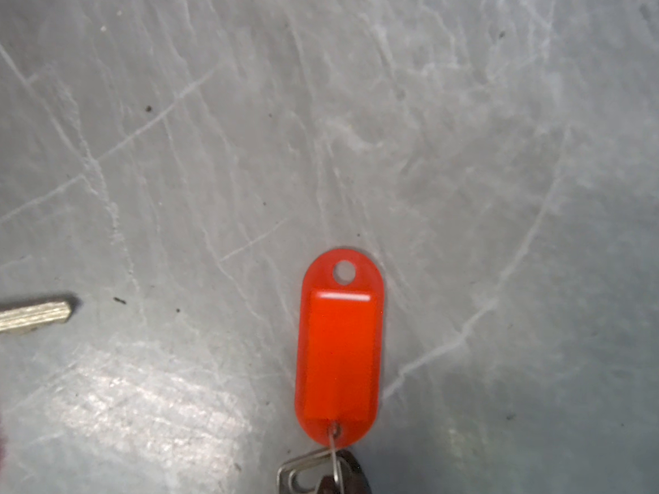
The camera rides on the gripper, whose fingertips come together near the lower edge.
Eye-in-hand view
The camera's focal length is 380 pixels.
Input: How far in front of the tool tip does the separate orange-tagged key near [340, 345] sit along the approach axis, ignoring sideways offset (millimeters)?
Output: About 21 mm.
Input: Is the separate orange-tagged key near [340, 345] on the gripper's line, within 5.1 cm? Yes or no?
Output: Yes.
